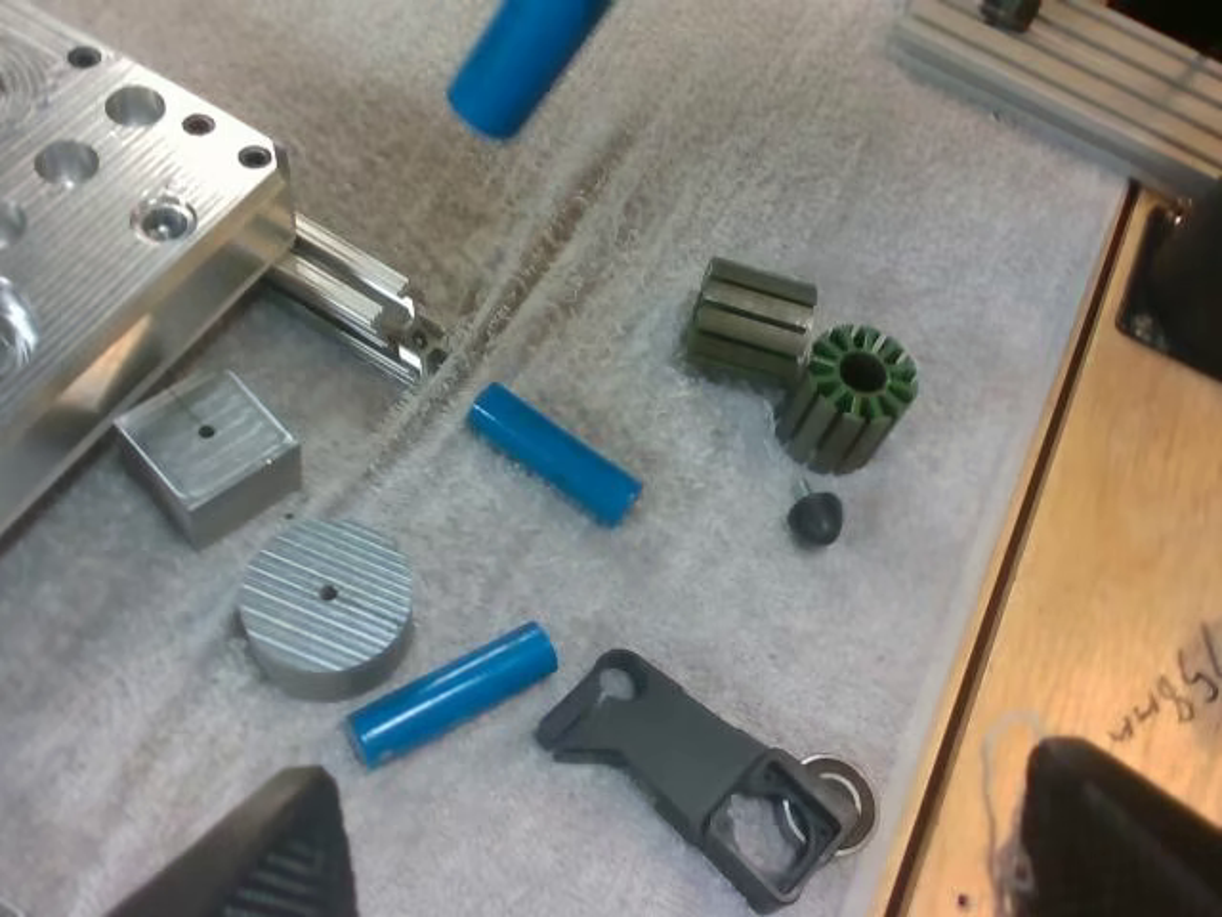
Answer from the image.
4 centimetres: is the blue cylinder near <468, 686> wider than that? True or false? False.
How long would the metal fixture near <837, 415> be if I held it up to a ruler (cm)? 5.4 centimetres.
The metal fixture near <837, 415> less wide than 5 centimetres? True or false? True.
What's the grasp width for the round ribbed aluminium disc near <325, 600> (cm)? 4.8 centimetres.
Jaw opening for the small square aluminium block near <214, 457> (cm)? 4.1 centimetres.
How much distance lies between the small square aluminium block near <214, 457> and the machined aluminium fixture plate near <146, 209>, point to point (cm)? 8.0 centimetres.
